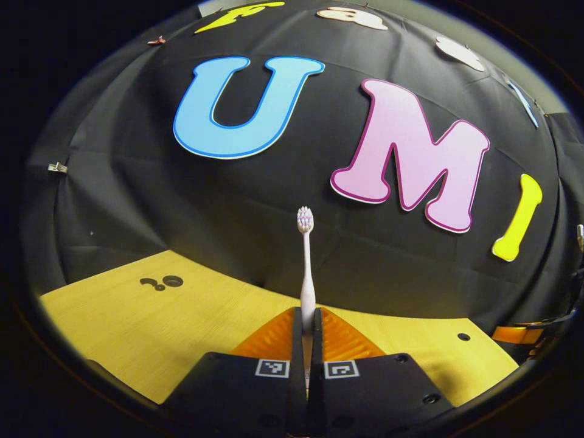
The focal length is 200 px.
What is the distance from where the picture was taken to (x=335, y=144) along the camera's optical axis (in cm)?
33.4

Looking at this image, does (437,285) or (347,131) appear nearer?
(347,131)

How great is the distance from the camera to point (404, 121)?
293 mm

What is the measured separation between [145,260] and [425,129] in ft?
2.58

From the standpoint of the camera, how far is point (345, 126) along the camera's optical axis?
1.054 ft

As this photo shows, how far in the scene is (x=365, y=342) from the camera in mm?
81

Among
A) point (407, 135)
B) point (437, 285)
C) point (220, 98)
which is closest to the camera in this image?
point (407, 135)

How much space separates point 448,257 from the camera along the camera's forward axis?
34.9cm

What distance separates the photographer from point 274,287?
485mm

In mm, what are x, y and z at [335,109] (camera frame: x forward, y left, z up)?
(316, -78, 241)

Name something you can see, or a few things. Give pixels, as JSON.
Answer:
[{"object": "toothbrush", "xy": [306, 267]}]

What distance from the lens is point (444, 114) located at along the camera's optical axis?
0.27 m

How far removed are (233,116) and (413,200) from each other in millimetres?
415

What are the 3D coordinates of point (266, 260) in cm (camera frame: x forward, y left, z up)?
(45.1, 6.1, -11.2)

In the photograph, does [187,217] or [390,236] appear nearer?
[390,236]

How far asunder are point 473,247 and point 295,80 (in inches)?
23.96

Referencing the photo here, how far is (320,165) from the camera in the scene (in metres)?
0.35

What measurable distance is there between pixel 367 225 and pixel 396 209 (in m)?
0.07
